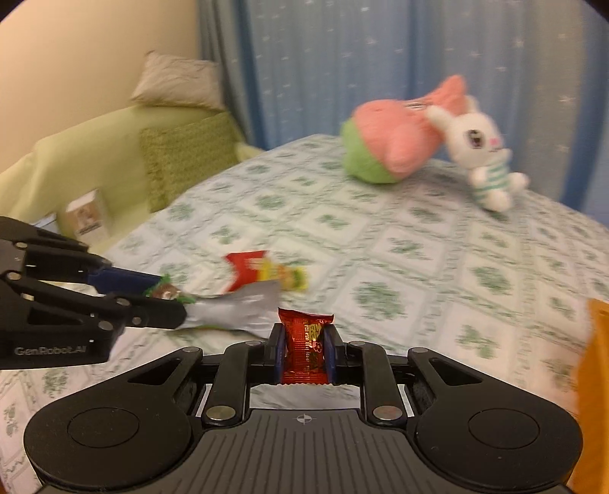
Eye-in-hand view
Prompt: The red candy packet @ 305,352 — depth in cm? A rough figure will do.
Response: 12 centimeters

Prompt: Tell me the distance between the camera and the green sofa @ 95,160. Answer in cm. A rough figure will do.
Response: 87 centimeters

Prompt: Quick one: point 161,393 or point 224,287, which is farther out from the camera?
Response: point 224,287

Prompt: Say the depth of point 166,443. Answer in cm. A rough figure will do.
Response: 4 centimeters

